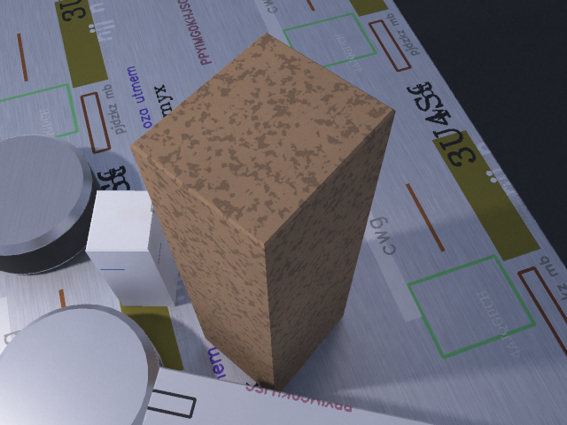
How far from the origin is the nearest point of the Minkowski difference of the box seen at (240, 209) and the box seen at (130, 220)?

~27 millimetres

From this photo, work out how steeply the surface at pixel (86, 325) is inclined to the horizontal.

~0 degrees

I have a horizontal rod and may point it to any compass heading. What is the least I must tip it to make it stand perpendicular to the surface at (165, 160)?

~90 degrees

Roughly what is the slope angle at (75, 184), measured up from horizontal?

~0 degrees

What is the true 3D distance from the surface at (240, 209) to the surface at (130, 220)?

~141 millimetres

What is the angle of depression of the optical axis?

~60 degrees

